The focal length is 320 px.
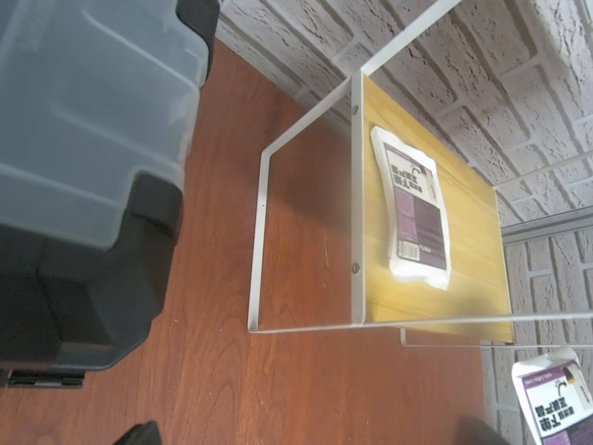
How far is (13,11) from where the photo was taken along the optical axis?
0.368ft

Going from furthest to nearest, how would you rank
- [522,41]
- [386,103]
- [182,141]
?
1. [522,41]
2. [386,103]
3. [182,141]

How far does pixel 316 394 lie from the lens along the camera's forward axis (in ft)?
1.184

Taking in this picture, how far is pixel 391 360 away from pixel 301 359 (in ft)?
0.587

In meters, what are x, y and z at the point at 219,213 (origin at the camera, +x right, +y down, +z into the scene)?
(-0.081, -0.007, 0.342)

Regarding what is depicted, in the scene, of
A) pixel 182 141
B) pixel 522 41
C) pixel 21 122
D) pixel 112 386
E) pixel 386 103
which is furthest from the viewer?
pixel 522 41

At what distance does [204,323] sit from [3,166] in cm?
22.9

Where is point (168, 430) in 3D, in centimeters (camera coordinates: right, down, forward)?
(-10.8, 16.5, 26.1)

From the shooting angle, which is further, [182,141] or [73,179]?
[182,141]

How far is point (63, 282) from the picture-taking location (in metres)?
0.102

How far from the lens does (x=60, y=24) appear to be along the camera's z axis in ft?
0.392

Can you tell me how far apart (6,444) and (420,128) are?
406mm

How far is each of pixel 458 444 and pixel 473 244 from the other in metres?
0.295

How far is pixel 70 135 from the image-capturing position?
0.112m

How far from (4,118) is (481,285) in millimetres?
384

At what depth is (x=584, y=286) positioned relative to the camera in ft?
1.964

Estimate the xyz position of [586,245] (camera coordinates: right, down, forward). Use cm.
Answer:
(59.3, 4.5, 61.9)

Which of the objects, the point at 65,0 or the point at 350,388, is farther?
the point at 350,388

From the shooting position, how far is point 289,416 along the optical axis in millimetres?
332

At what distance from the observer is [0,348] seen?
0.099 metres

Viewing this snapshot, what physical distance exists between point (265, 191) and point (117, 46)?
0.845 ft

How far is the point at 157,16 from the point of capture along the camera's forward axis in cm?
14.5

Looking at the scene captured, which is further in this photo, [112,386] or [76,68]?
[112,386]
